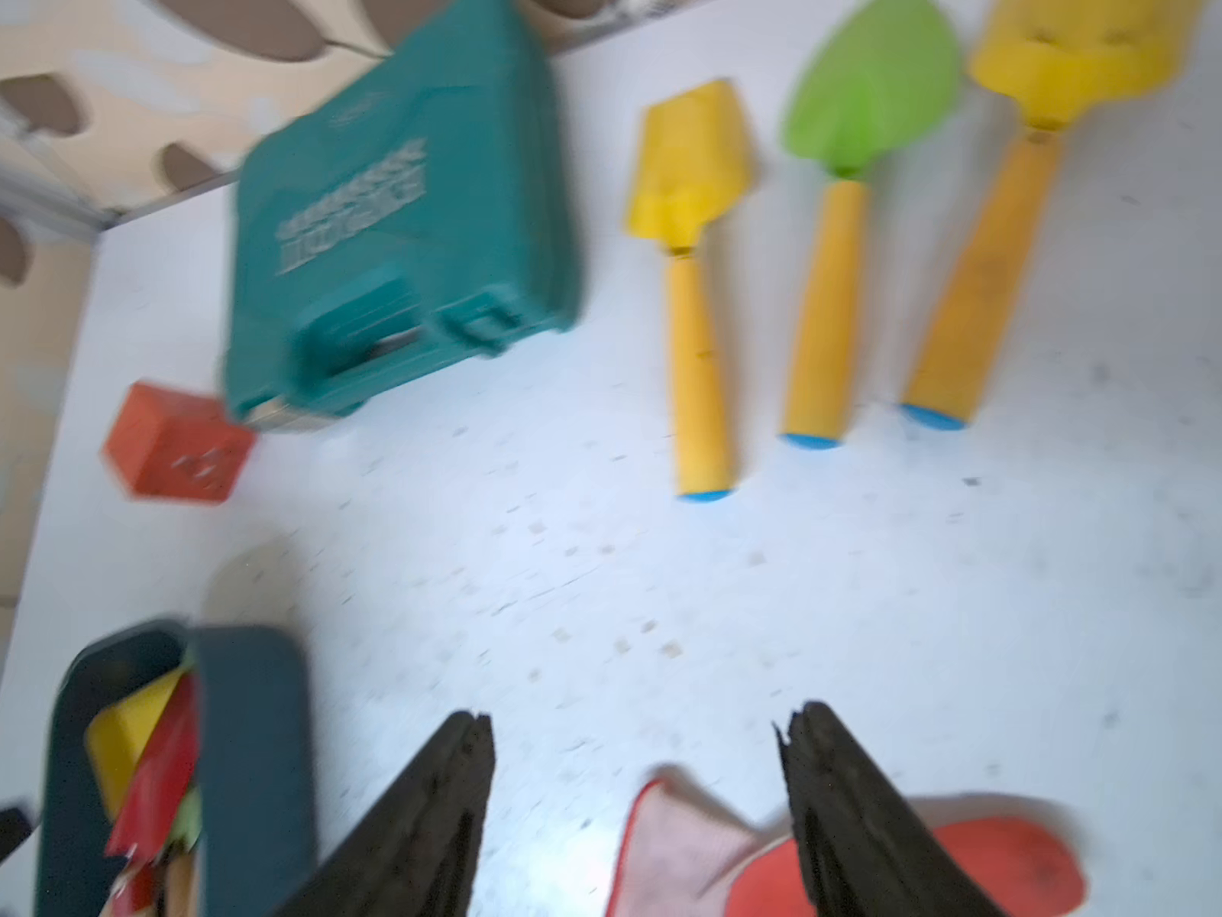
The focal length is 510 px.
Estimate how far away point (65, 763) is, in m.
0.324
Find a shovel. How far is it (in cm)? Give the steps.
Pixel: (694, 173)
Edge pixels: (675, 449), (697, 88)
Apparent size = sqrt((697 - 675)**2 + (449 - 88)**2) = 362 px
Real size ~ 17.3 cm
Depth = focal length * real size / apparent size = 510 * 17.3 / 362 = 24.4 cm
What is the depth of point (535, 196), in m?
0.257
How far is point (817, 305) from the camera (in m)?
0.212
